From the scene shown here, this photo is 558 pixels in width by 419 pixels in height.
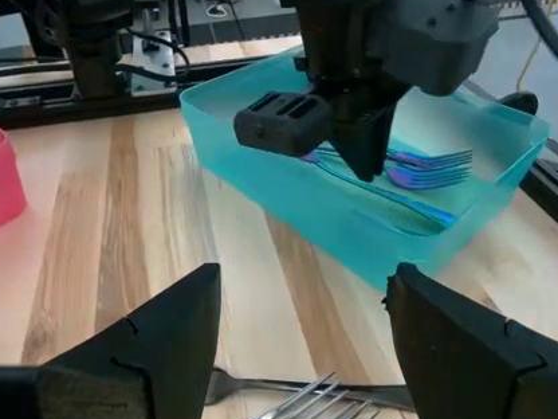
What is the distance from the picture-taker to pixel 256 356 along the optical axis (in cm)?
26.7

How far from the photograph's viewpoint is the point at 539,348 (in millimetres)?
65

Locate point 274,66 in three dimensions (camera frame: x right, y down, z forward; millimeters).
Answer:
(-5, -141, 430)

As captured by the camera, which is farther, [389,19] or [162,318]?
[389,19]

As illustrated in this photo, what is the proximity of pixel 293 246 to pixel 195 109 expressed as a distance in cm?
14.1

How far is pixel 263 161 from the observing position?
332 millimetres

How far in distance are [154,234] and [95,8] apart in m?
0.23

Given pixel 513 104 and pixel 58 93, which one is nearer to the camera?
pixel 513 104

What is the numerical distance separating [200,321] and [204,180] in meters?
0.32

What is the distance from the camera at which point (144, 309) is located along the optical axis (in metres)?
0.08

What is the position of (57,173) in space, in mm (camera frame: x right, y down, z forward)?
(-213, -34, 407)

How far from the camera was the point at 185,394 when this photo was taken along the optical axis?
0.08 metres

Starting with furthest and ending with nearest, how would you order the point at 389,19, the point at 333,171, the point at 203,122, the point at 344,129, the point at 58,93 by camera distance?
the point at 58,93 → the point at 333,171 → the point at 203,122 → the point at 344,129 → the point at 389,19

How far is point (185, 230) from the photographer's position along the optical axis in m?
0.35

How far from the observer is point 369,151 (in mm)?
312

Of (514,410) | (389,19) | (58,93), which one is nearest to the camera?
(514,410)

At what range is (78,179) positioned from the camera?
0.40 metres

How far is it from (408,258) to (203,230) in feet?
0.53

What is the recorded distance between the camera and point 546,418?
0.05 meters

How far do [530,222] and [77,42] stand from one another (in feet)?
1.48

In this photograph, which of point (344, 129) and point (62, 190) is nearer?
point (344, 129)

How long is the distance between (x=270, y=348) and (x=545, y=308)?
0.612 ft

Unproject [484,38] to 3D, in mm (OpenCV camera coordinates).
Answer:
(107, -89, 230)
